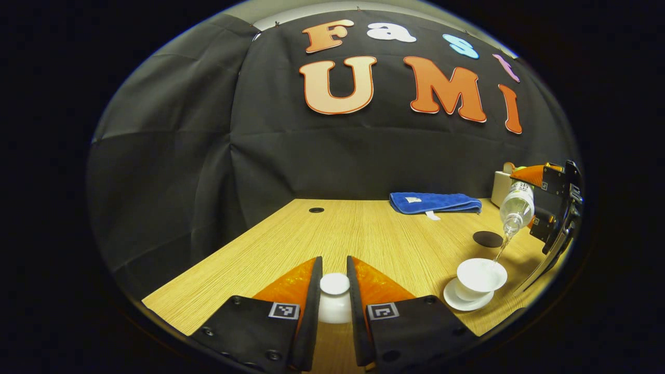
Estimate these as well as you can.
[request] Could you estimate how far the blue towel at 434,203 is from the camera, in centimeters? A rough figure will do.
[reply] 53 centimeters
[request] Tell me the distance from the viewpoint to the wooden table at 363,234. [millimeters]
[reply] 421 millimeters
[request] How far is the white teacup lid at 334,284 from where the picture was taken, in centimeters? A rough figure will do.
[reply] 10 centimeters
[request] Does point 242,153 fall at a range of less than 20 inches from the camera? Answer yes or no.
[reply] no
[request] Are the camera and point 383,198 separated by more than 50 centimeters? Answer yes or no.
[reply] yes
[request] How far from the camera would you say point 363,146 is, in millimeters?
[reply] 624 millimeters
